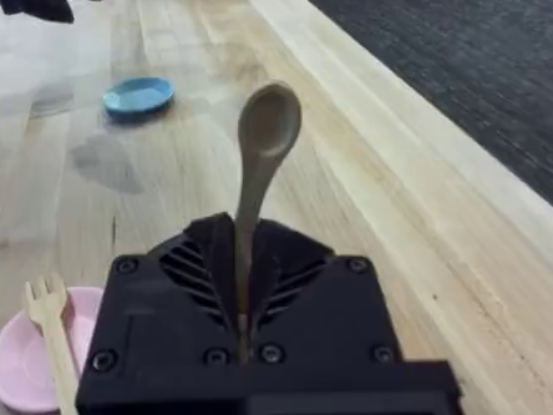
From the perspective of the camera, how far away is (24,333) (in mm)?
265

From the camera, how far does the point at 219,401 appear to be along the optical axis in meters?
0.097

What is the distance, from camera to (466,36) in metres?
2.884

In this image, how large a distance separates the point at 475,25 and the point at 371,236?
315.6 centimetres

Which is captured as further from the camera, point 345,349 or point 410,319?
point 410,319

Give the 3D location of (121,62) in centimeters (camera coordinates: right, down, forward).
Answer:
(-20.4, -19.1, 58.0)

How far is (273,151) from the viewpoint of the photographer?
178 mm

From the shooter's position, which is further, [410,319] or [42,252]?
[42,252]

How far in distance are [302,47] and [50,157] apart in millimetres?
343

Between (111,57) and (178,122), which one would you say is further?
(111,57)

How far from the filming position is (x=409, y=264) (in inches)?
12.21

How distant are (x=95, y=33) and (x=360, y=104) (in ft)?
1.454

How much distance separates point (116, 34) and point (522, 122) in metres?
1.976

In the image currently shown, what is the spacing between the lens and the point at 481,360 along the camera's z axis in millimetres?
258

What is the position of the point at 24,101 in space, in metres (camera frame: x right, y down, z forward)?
(-0.297, -0.125, 0.510)

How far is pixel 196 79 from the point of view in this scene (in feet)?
1.755

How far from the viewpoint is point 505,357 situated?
0.852ft

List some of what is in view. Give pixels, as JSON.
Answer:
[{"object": "spoon", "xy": [263, 135]}]
